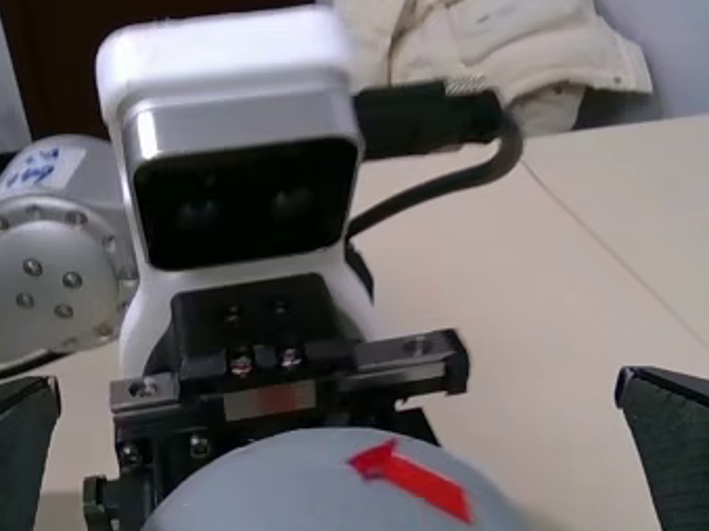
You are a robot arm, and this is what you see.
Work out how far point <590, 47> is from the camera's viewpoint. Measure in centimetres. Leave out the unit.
111.0
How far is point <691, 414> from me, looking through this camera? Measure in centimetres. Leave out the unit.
9.1
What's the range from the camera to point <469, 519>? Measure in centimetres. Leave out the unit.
9.1
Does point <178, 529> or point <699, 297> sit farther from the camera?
point <699, 297>
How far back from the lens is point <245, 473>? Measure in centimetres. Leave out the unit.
9.4
